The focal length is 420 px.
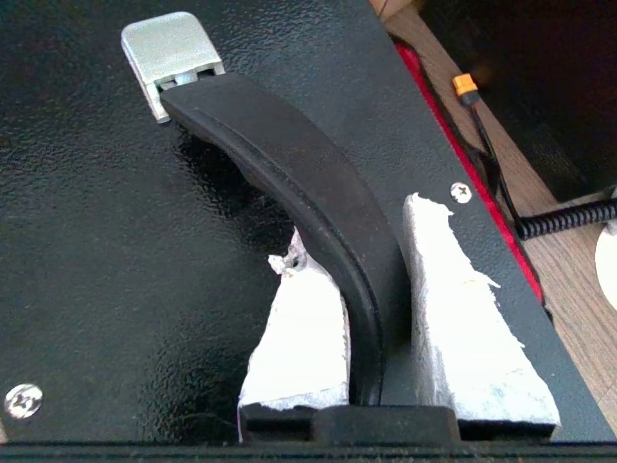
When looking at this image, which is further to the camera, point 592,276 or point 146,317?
point 592,276

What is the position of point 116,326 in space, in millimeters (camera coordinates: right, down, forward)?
(-63, 31, 139)

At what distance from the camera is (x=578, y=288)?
0.429 metres

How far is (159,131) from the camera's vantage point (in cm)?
15.5

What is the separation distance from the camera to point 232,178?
0.516ft

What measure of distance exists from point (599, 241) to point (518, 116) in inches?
7.17

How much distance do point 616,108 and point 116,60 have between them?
0.328m

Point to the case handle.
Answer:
[284, 161]

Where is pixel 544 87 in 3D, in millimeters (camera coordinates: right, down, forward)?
(195, -120, 329)

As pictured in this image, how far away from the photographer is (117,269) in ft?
0.470

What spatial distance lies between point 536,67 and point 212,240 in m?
0.311

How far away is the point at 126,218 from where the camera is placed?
5.82 inches

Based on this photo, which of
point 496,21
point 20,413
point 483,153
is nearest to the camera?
point 20,413

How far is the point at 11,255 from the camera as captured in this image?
0.451 ft

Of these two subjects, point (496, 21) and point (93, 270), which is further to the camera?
point (496, 21)

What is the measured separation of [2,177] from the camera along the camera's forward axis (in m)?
0.142

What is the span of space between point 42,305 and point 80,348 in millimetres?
18

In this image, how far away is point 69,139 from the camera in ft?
0.489
